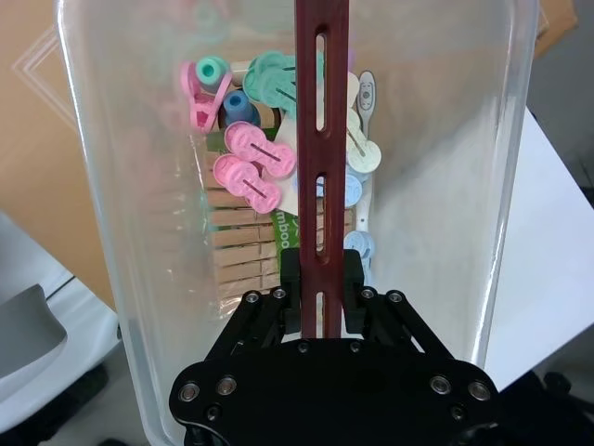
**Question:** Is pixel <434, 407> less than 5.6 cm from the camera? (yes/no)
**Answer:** no

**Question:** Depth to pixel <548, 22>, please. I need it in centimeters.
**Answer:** The camera is 41.7 cm from pixel <548, 22>.

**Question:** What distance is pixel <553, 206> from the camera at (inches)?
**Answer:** The camera is 16.9 in from pixel <553, 206>.

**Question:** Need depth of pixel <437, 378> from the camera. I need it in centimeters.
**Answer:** 10.9 cm or so.

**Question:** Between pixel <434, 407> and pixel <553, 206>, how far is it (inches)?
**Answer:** approx 17.0 in

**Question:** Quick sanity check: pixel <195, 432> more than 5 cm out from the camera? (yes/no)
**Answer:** yes

